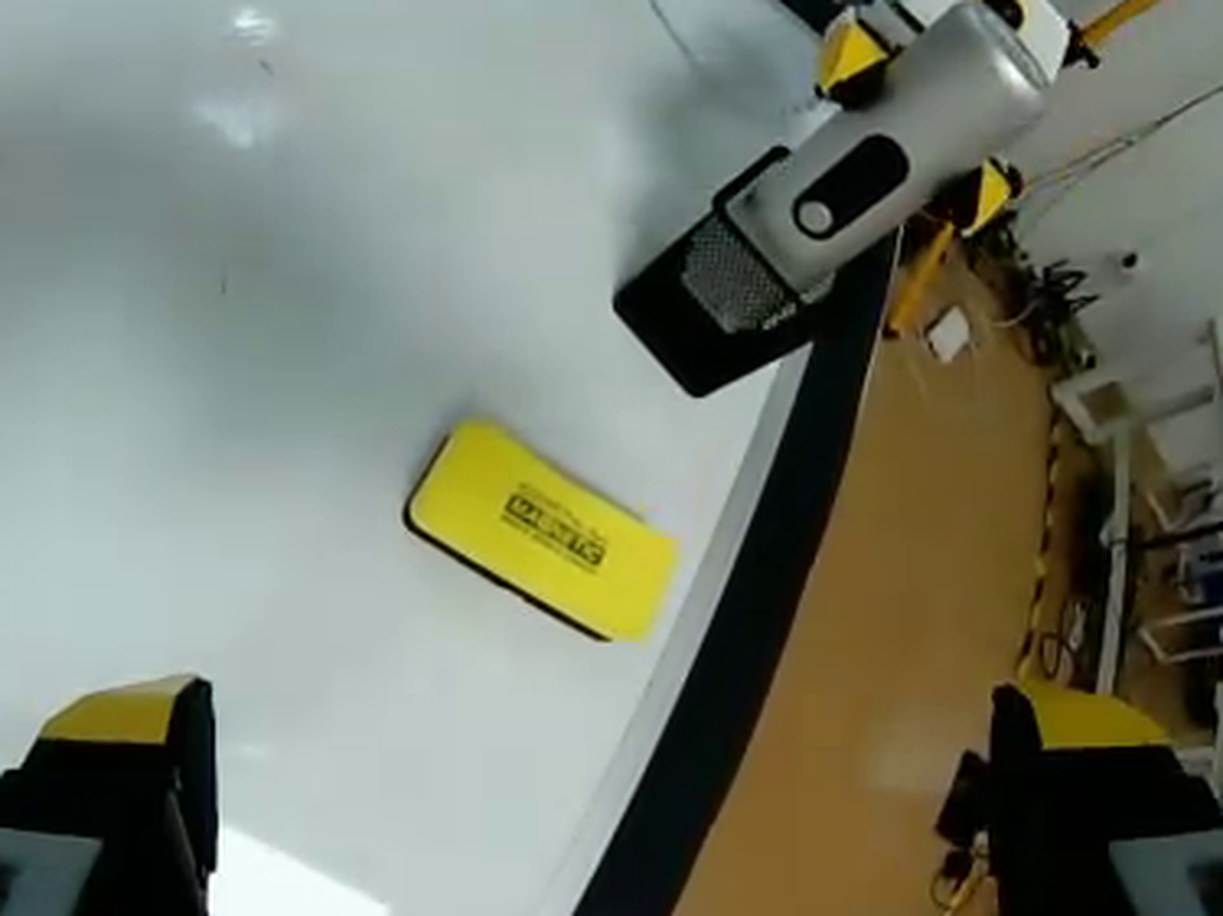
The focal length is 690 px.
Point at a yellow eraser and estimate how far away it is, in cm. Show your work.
Pixel: (556, 542)
Opposite edges: (431, 463), (658, 604)
Size in the image = sqrt((658 - 431)^2 + (604 - 463)^2) = 267 px
Actual size: about 11.1 cm
Depth = focal length * actual size / size in the image = 690 * 11.1 / 267 = 28.7 cm
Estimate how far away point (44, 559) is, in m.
0.193
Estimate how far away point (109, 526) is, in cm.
21.1
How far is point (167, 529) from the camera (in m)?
0.223
